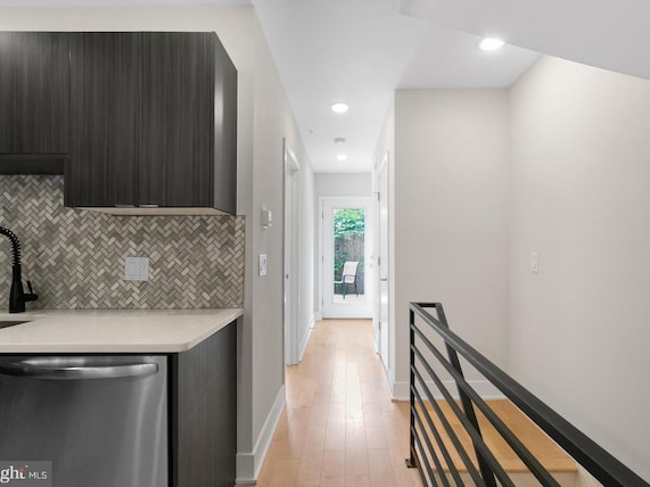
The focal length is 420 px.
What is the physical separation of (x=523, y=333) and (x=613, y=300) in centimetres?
113

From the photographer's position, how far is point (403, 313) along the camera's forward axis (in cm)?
330

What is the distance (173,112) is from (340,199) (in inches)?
207

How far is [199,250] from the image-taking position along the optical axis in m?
2.20

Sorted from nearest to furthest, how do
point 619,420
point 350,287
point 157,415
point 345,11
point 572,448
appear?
point 572,448
point 157,415
point 619,420
point 345,11
point 350,287

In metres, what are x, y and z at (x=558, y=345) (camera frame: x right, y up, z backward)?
(1.44, -0.63, -2.53)

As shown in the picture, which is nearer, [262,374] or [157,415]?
[157,415]

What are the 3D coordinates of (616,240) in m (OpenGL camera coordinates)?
(1.40, 0.01, -1.96)

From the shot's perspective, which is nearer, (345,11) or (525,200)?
(345,11)

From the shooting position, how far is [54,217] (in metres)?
2.22

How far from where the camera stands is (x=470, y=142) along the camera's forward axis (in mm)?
3307

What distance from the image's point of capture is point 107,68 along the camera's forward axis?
6.06ft

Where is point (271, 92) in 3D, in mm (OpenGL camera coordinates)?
(-358, 1013, -2799)

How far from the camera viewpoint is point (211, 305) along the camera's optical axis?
7.19 ft

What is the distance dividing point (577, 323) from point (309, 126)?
3.16m

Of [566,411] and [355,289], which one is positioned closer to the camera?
[566,411]

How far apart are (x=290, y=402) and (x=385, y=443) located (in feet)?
3.15

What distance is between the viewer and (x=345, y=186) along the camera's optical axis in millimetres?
7028

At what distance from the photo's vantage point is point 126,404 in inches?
54.4

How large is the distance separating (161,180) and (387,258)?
237 centimetres

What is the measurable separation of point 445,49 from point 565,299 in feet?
5.75

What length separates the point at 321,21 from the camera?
7.76 ft

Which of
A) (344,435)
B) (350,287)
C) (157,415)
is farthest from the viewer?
(350,287)
